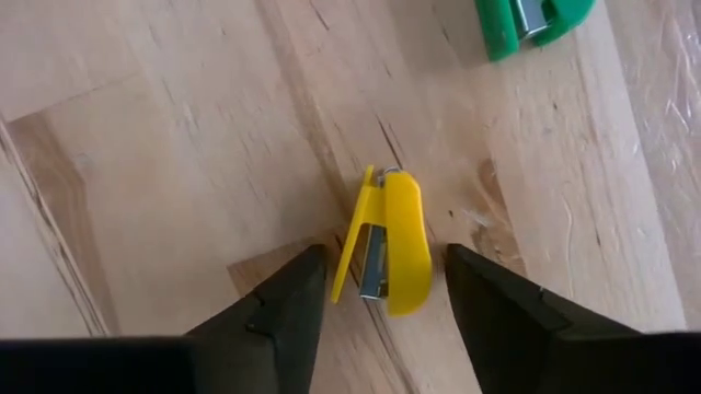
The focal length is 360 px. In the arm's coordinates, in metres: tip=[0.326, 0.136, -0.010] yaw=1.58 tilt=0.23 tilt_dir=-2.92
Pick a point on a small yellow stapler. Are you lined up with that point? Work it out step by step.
Small yellow stapler: pixel (391, 240)
Spot straight below the gripper: (391, 258)
Gap right in the picture ≈ -0.001 m
Gap up in the picture ≈ 0.009 m
Picture right, in the arm's axes = (cos(yaw), sin(yaw)) = (cos(1.58), sin(1.58)) = (-0.009, 1.000)
Picture up, in the arm's axes = (-sin(yaw), cos(yaw)) = (-1.000, -0.009)
Move = gap right × picture right + gap up × picture up = -0.001 × (-0.009, 1.000) + 0.009 × (-1.000, -0.009) = (-0.009, -0.001) m
New position = tip + move = (0.326, 0.136) + (-0.009, -0.001) = (0.317, 0.135) m
Distance to move = √((-0.009)² + (-0.001)²) = 0.009 m
Lined up (within 0.02 m)? 0.009 < 0.02, so yes
